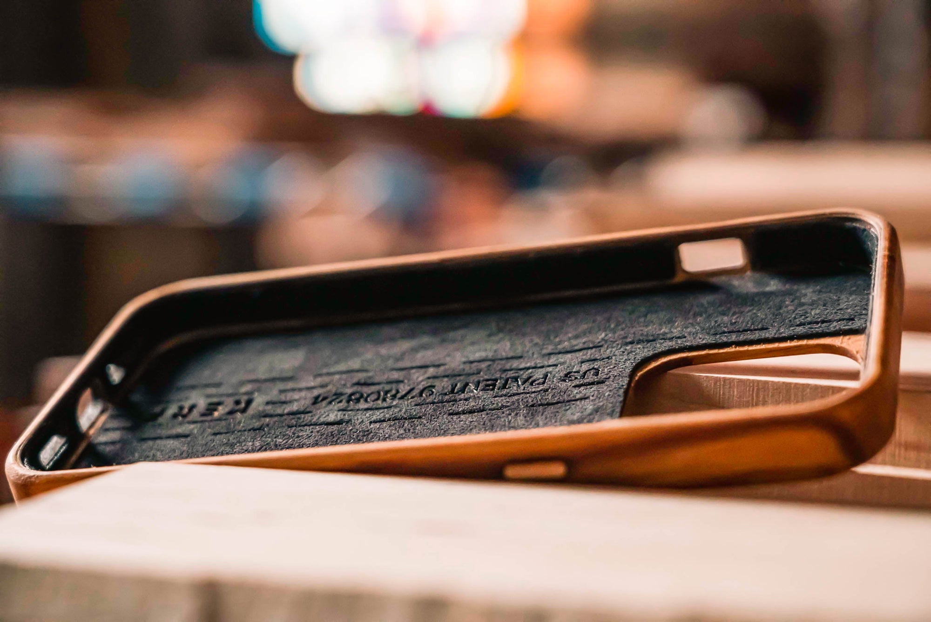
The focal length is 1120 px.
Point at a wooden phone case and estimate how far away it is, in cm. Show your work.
Position in the image: (495, 360)
Edge pixels: (45, 406), (899, 327)
Size in the image = √((899 - 45)² + (406 - 327)²) = 858 px
Real size ≈ 14.4 cm
Depth = focal length · real size / size in the image = 1120 · 14.4 / 858 = 18.8 cm
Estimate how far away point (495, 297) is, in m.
0.210
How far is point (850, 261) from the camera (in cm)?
18.8
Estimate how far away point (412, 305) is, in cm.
21.6
